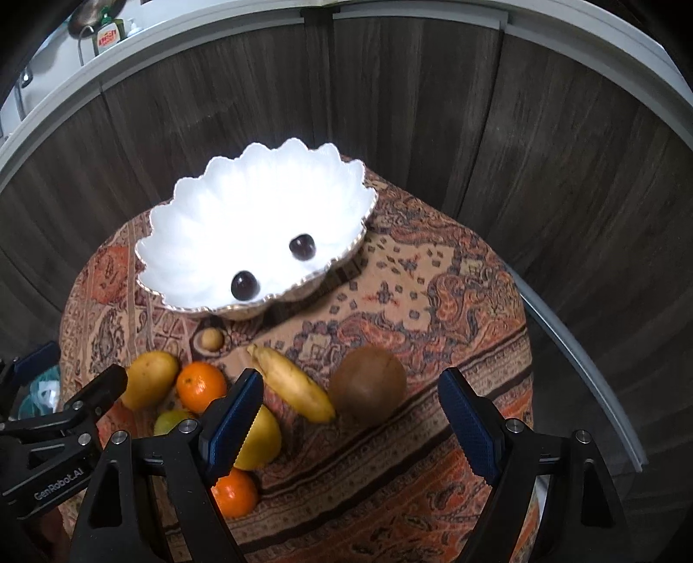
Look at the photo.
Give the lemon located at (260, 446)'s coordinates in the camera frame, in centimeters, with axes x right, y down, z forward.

-6.3, 10.4, 15.9

